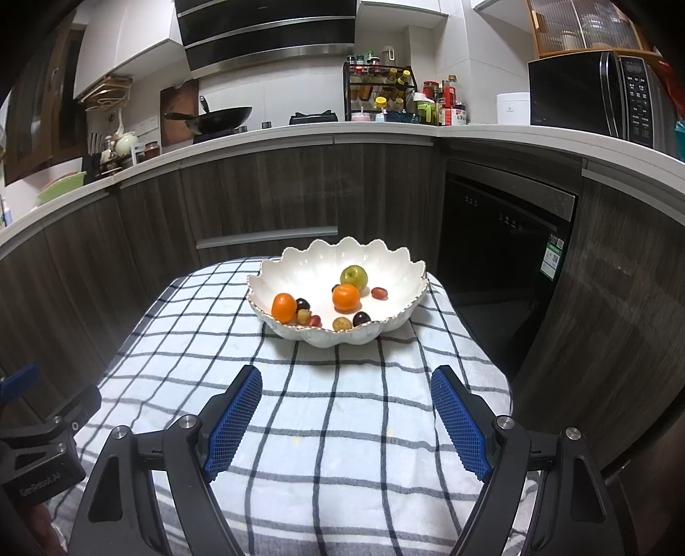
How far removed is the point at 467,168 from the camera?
2.229 feet

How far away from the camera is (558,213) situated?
1.161 ft

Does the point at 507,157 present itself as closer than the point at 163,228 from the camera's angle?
Yes

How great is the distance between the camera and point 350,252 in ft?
1.708

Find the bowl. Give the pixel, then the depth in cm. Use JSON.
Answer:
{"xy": [300, 334], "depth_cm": 30.8}

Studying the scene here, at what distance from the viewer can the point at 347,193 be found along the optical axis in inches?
35.45

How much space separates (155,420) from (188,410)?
0.167ft

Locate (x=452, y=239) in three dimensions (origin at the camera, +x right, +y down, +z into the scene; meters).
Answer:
(0.376, -0.197, 0.870)

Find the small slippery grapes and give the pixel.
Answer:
[362,317]

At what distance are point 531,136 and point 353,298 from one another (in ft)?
1.546

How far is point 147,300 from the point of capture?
3.437ft

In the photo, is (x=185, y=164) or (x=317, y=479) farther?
(x=185, y=164)

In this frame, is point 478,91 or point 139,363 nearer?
point 139,363

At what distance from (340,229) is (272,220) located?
0.857 feet

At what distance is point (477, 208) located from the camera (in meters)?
0.669

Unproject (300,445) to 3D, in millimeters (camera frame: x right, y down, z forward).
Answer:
(-47, 154, 234)

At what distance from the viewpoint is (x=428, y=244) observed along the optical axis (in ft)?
3.369

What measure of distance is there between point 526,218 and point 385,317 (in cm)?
39.3

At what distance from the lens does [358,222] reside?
3.157 ft
